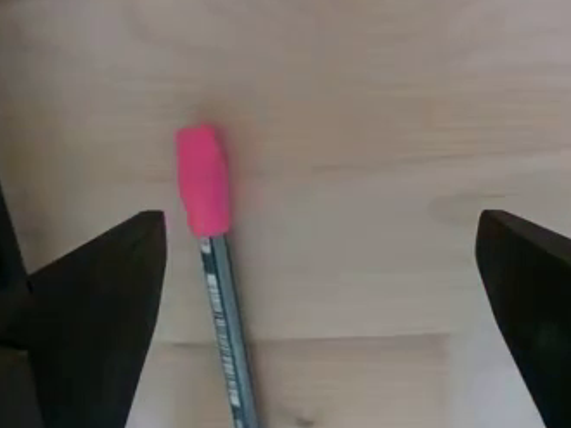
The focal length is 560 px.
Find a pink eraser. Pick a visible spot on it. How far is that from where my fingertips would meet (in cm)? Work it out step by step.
Where the fingertips would meet: at (313, 238), depth ≈ 11.0 cm
Pink eraser: at (199, 155), depth ≈ 13.0 cm
Forward = object depth - fingertip depth = 13.0 - 11.0 = 2.0 cm
Right of the fingertips ≈ -2.4 cm
Down from the fingertips ≈ -1.6 cm
Straight-line distance = √(forward² + right² + down²) = √(2.0² + (-2.4)² + (-1.6)²) = 3.5 cm
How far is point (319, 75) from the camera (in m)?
0.12
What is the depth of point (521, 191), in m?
0.13
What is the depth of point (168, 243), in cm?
14.4
